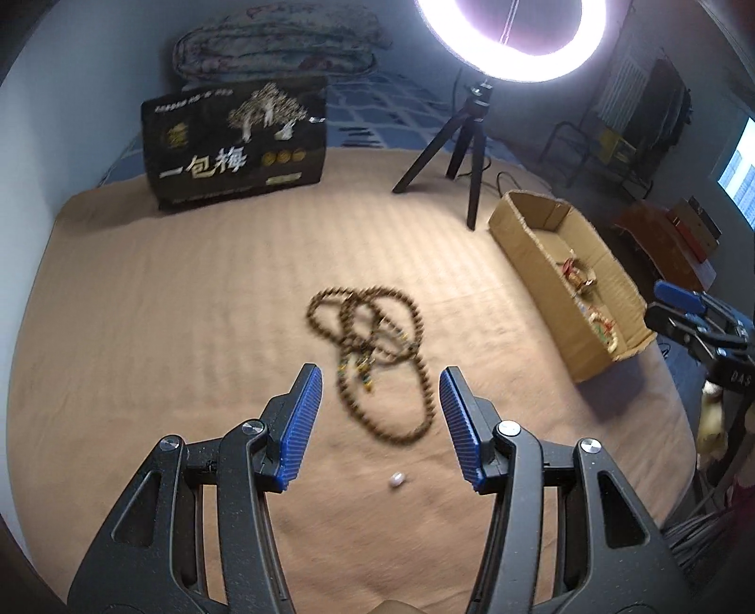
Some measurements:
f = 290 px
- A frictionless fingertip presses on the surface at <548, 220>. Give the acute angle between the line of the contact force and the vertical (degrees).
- 82°.
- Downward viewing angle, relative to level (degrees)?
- 53°.
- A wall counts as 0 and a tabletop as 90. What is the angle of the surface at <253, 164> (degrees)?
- 14°.
